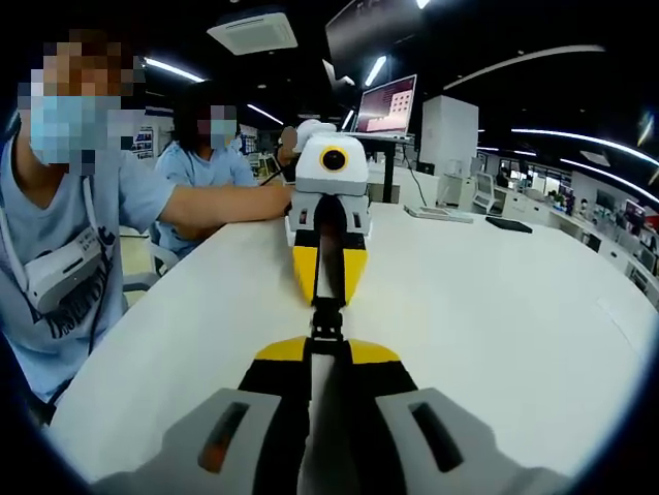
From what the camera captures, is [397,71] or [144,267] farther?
[397,71]

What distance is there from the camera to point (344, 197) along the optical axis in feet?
0.729

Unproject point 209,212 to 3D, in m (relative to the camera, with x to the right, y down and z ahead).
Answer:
(-0.205, -0.059, 0.328)

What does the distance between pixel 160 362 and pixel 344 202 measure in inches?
8.42

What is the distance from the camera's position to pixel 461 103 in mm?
3470

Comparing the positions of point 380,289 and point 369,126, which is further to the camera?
point 369,126

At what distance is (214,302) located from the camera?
15.8cm

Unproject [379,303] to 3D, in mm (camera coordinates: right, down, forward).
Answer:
(41, 46, 171)

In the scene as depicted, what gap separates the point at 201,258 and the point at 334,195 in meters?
0.169

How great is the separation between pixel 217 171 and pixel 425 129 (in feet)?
17.577

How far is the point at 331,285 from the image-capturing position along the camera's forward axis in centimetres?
18.8

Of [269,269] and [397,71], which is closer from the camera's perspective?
[269,269]

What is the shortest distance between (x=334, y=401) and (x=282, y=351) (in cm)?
3.9

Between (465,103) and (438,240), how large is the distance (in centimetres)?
540.8

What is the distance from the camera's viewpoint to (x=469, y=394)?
8.5 centimetres

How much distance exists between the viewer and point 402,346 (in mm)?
127

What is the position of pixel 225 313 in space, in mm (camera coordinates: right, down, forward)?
(-79, 51, 148)

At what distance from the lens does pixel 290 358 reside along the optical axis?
3.45 inches

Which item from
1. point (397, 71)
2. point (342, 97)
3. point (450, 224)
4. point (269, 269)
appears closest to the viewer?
point (269, 269)

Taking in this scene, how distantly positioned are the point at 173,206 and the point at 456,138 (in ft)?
17.057

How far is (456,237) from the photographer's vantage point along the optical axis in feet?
1.072

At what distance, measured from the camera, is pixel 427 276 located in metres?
0.211

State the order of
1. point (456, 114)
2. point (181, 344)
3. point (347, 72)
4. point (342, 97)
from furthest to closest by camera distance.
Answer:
point (456, 114)
point (342, 97)
point (347, 72)
point (181, 344)
